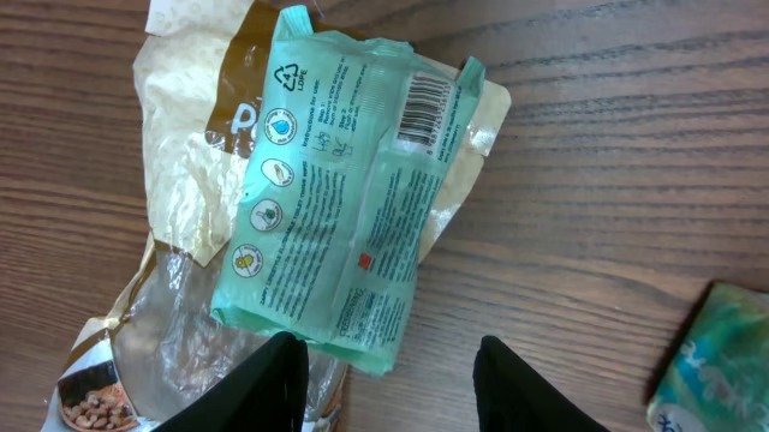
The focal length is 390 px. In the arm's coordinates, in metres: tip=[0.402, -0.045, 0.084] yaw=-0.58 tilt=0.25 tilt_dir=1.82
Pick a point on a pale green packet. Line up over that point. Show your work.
Pale green packet: at (364, 118)
Where the gripper would land: (410, 266)
Offset right in the image ≈ -0.018 m
Offset up in the image ≈ 0.054 m
Image right, in the arm's axes = (cos(yaw), sin(yaw)) = (cos(-0.58), sin(-0.58)) = (0.836, -0.548)
Image up, in the arm's axes = (-sin(yaw), cos(yaw)) = (0.548, 0.836)
Move = offset right × image right + offset up × image up = -0.018 × (0.836, -0.548) + 0.054 × (0.548, 0.836) = (0.015, 0.055) m
Goal = tip + move = (0.402, -0.045) + (0.015, 0.055) = (0.417, 0.010) m
Length of the move = √(0.015² + 0.055²) = 0.057 m
Already lined up (within 0.02 m)? 0.057 ≥ 0.02, so no
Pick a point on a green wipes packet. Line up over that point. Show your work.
Green wipes packet: at (711, 395)
Where the gripper would land: (410, 266)
Offset right in the image ≈ 0.115 m
Offset up in the image ≈ -0.046 m
Image right, in the arm's axes = (cos(yaw), sin(yaw)) = (cos(-0.58), sin(-0.58)) = (0.836, -0.548)
Image up, in the arm's axes = (-sin(yaw), cos(yaw)) = (0.548, 0.836)
Move = offset right × image right + offset up × image up = 0.115 × (0.836, -0.548) + (-0.046) × (0.548, 0.836) = (0.071, -0.101) m
Goal = tip + move = (0.402, -0.045) + (0.071, -0.101) = (0.473, -0.146) m
Length of the move = √(0.071² + (-0.101)²) = 0.123 m
Already lined up (within 0.02 m)? 0.123 ≥ 0.02, so no
